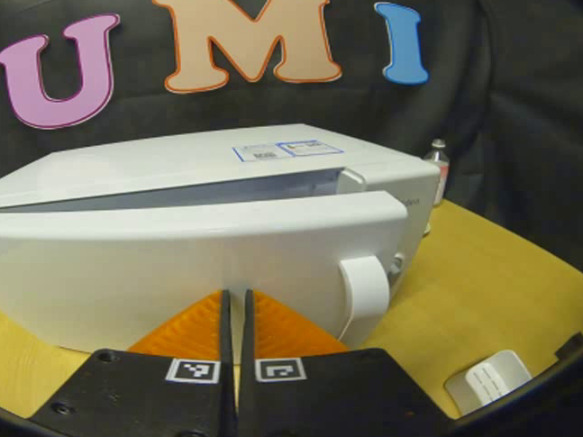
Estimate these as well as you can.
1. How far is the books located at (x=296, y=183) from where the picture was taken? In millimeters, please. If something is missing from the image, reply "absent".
absent
